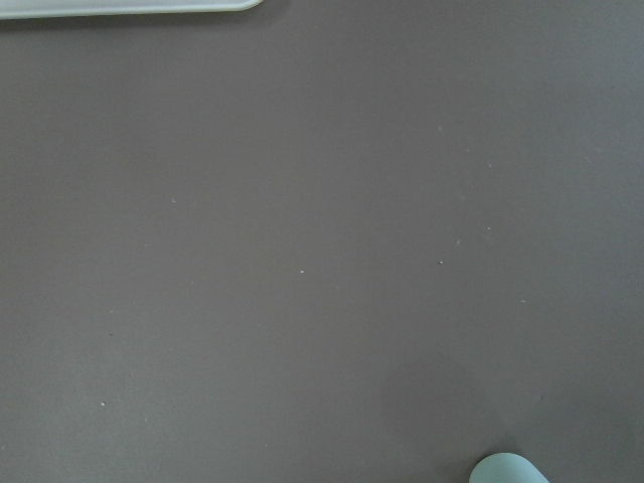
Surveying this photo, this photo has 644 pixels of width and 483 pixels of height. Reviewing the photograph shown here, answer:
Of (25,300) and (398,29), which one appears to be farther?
(25,300)

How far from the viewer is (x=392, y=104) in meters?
0.349

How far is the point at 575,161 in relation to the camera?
348 mm

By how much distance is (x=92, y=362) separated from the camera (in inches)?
15.32

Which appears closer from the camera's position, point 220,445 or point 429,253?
point 429,253

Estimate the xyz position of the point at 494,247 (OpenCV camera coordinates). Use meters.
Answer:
(0.132, 0.002, 0.359)

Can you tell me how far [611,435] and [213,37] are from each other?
441mm

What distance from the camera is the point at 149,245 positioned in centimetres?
37.3

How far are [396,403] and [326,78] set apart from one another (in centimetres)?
26.1

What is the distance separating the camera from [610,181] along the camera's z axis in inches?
13.72

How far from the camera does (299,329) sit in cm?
37.6

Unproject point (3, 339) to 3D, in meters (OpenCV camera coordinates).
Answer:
(-0.267, 0.080, 0.390)

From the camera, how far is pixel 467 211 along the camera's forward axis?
0.357 metres

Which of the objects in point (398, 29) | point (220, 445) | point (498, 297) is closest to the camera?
point (398, 29)

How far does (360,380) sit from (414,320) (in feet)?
0.216

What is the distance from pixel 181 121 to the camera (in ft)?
1.175

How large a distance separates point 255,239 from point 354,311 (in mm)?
97

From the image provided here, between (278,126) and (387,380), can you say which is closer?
(278,126)

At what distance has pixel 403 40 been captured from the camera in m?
0.342

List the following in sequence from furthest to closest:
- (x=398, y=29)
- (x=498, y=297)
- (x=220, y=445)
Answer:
(x=220, y=445), (x=498, y=297), (x=398, y=29)

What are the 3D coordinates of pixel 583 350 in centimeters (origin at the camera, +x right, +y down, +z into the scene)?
(20.5, 8.4, 36.7)

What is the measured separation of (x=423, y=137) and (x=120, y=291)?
268 mm

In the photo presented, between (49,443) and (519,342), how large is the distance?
40.3 centimetres
